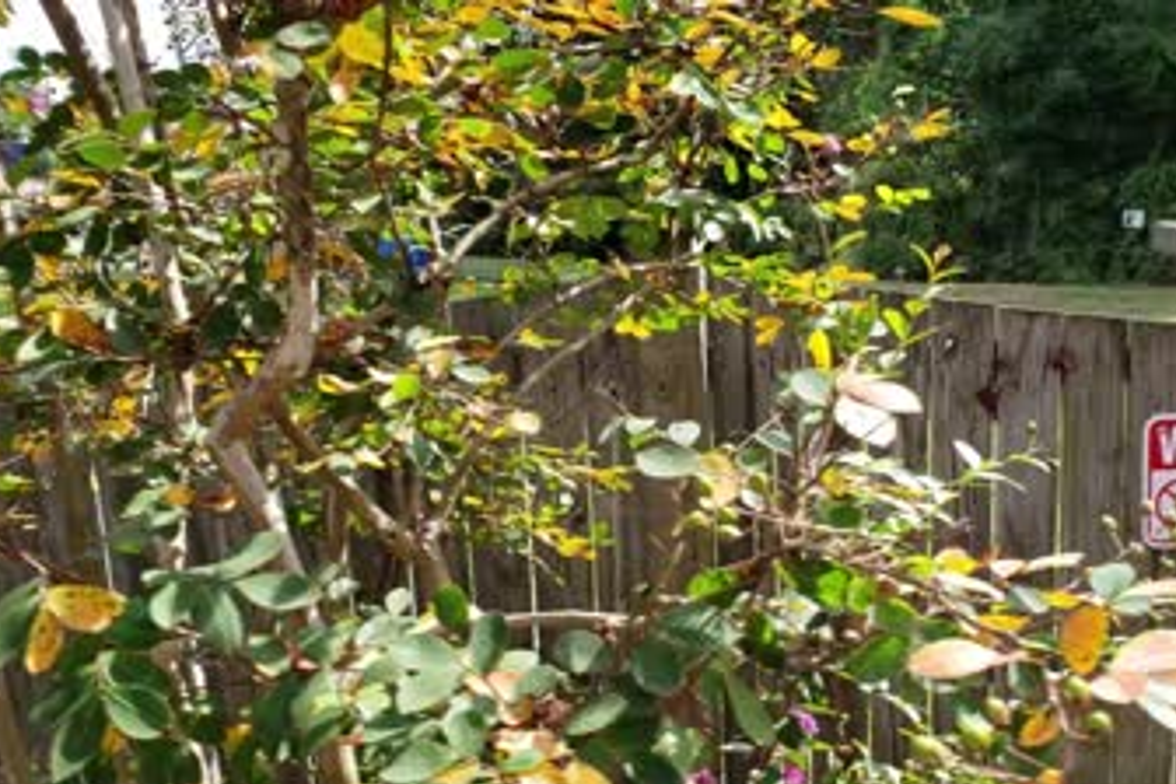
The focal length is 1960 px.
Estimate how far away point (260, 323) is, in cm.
224.4
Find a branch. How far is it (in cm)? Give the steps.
Location: (299, 274)
Edge pixels: (243, 442), (309, 82)
Size in pixels = sqrt((309 - 243)^2 + (442 - 82)^2) = 366 px
Actual size: about 40.9 cm
Distance = focal length * actual size / size in pixels = 1960 * 40.9 / 366 = 219.0 cm
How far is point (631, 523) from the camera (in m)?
3.569
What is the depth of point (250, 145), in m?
2.262
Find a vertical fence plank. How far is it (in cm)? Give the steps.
Location: (1027, 425)
Edge pixels: (1023, 313), (1027, 554)
Size in pixels = sqrt((1027 - 1023)^2 + (554 - 313)^2) = 241 px
Actual size: about 42.3 cm
Distance = focal length * actual size / size in pixels = 1960 * 42.3 / 241 = 344.0 cm
